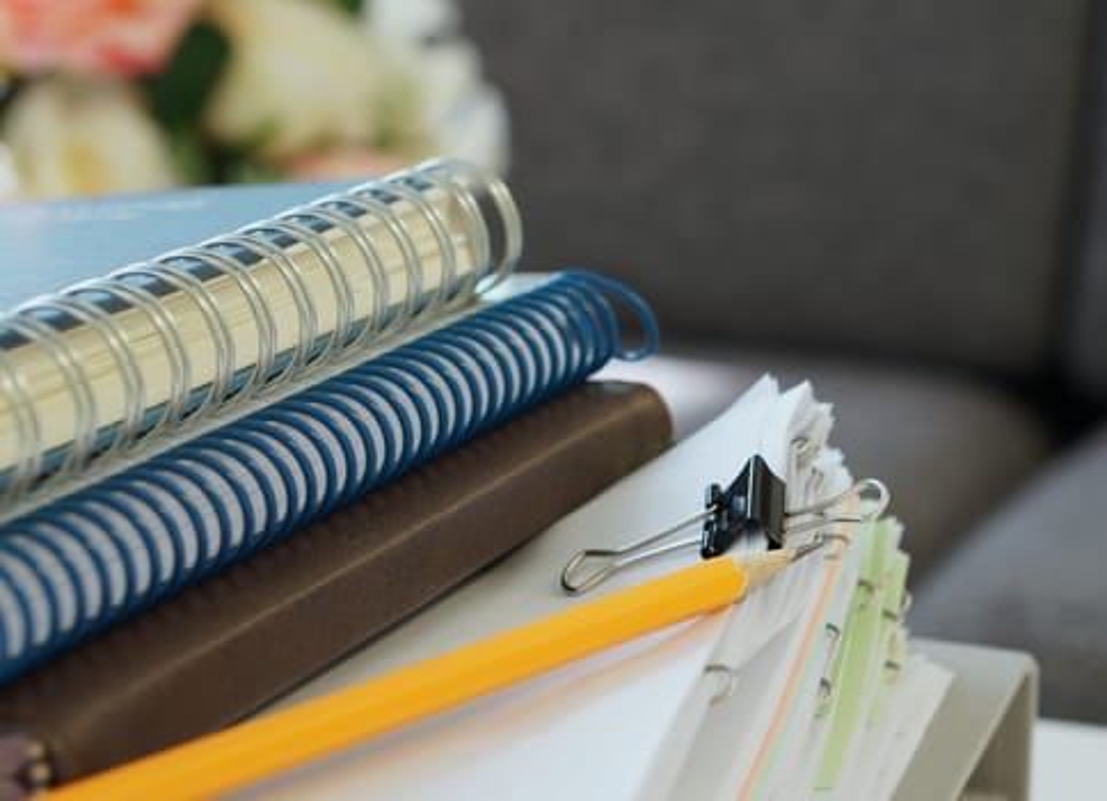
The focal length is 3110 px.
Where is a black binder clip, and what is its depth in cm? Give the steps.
Location: (728, 525)
Edge pixels: (561, 573), (881, 484)
Size in pixels = √((881 − 561)² + (573 − 484)²) = 332 px
Actual size ≈ 6.8 cm
Distance from the camera = focal length × actual size / size in pixels = 3110 × 6.8 / 332 = 63.7 cm
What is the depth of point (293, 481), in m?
0.60
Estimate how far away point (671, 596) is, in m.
0.60
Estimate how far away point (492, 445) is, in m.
0.66
